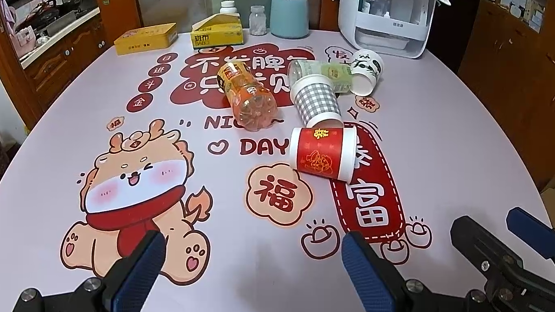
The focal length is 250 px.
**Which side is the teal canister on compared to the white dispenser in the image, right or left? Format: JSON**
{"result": "left"}

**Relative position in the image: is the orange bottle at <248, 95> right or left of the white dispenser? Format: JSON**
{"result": "left"}

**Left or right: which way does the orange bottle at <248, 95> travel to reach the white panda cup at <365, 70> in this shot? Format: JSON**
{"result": "right"}

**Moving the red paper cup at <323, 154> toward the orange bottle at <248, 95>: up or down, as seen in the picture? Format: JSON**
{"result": "up"}

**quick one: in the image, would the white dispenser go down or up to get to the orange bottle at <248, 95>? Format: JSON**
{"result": "down"}

